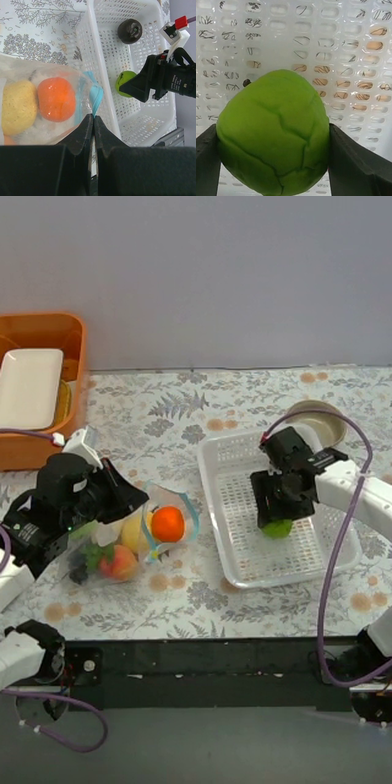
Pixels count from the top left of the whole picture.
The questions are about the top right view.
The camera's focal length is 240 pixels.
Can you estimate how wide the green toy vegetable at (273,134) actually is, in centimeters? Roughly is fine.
roughly 6 cm
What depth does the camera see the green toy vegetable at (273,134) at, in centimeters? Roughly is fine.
roughly 12 cm
